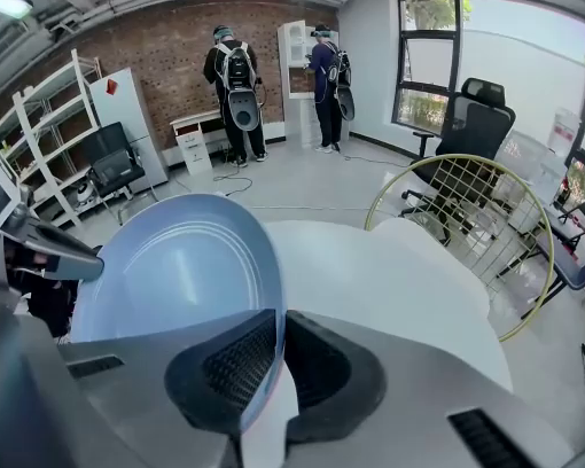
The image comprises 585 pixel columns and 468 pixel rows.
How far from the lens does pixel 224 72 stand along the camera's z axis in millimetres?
1233

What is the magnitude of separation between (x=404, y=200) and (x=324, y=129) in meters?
1.48

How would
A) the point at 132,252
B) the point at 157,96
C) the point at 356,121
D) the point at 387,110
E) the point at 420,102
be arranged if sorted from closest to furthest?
the point at 132,252 < the point at 157,96 < the point at 420,102 < the point at 387,110 < the point at 356,121

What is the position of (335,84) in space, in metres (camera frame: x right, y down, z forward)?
(0.559, -1.829, 1.703)

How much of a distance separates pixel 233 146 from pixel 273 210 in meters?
1.12

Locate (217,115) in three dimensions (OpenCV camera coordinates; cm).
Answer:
(-93.2, -149.4, 179.9)

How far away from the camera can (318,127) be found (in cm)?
240.2

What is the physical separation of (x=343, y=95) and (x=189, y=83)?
82.86 inches

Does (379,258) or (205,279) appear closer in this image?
(205,279)

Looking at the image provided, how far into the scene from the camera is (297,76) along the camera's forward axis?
2.24 m

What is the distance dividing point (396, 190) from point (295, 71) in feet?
8.09

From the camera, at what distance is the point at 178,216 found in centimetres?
15.3

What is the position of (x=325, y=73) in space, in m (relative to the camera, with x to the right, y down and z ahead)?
(0.439, -1.976, 1.669)

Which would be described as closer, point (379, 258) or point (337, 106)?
point (379, 258)

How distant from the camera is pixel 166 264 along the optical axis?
0.15m

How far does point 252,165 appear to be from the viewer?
2.11 metres

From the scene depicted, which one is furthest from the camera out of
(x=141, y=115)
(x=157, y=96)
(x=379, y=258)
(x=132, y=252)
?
(x=157, y=96)

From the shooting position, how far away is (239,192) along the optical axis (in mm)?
1629

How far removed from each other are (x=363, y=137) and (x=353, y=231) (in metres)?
3.42

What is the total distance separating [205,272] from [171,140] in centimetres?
293.4

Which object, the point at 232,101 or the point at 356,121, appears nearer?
the point at 232,101

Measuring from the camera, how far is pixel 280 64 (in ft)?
6.61

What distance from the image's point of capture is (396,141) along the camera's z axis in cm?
238.8
